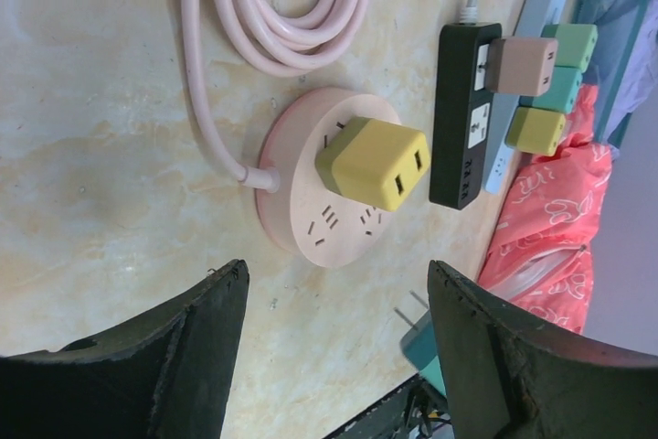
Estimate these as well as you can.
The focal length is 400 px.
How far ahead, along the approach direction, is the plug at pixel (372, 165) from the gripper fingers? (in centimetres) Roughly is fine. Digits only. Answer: 6
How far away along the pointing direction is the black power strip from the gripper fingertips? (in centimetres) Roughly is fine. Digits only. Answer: 20
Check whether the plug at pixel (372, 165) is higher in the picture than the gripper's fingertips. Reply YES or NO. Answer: YES
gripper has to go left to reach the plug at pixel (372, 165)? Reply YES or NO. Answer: NO
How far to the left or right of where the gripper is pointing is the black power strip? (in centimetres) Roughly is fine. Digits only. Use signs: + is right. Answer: 10
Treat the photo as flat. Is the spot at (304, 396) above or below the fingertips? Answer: below
